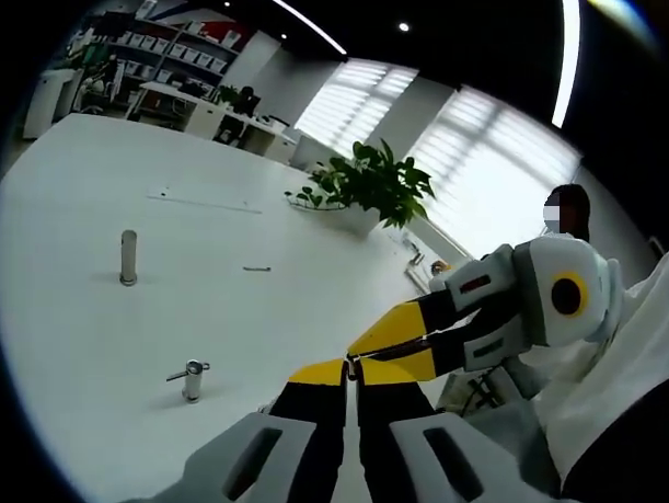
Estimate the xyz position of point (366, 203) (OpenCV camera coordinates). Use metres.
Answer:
(0.107, -0.164, 0.773)

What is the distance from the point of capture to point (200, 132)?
2.105 metres

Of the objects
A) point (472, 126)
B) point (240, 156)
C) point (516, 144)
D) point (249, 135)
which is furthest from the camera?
point (249, 135)

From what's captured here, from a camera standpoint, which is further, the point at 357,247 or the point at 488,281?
the point at 357,247

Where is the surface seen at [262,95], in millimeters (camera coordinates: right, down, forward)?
(-1709, -3567, 4284)

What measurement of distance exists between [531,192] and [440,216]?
3.589 feet

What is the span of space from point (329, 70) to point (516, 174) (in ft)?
12.634

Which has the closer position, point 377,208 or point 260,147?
point 377,208

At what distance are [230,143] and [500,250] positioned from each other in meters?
4.206

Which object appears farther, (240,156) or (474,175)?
(474,175)

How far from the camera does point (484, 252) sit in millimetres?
2024

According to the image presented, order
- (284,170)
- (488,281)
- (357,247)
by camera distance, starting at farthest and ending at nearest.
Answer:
1. (284,170)
2. (357,247)
3. (488,281)

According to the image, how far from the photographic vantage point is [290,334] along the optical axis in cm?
30.2

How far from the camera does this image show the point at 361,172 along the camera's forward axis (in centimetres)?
81.9

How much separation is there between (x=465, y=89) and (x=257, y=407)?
11.201 ft

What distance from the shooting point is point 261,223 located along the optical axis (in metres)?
0.518

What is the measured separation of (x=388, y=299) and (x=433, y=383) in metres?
0.245

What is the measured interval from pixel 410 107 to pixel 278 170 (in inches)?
95.41

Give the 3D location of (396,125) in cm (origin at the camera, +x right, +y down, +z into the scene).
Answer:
(77.7, -162.9, 260.0)

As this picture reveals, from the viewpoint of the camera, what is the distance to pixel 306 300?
38.4 centimetres

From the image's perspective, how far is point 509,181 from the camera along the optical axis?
184.5cm

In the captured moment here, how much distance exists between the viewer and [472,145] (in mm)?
2079

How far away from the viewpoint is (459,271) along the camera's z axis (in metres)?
0.128
